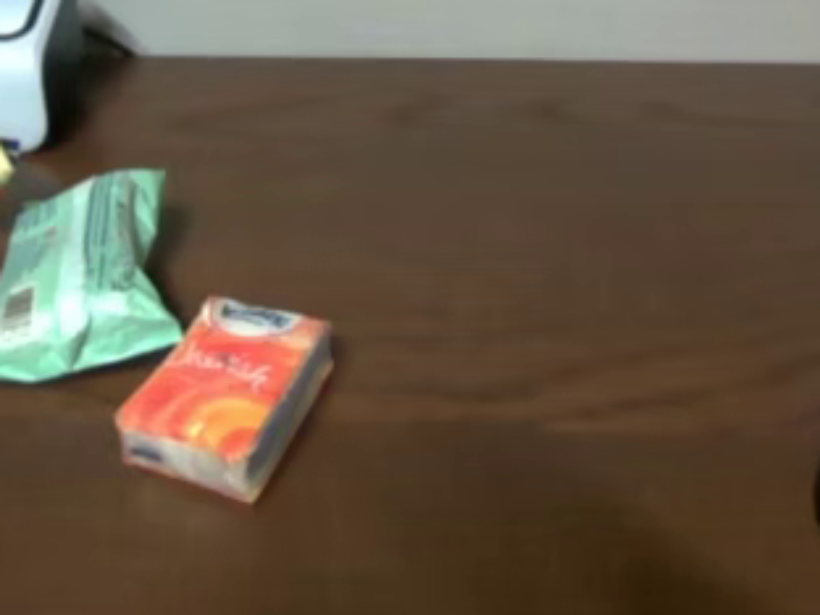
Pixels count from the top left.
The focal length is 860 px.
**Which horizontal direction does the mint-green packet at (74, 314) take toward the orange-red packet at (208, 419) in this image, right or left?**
right

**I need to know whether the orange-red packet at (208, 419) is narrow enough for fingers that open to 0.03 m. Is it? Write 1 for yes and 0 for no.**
0

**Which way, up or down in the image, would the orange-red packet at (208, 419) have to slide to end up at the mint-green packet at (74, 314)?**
up

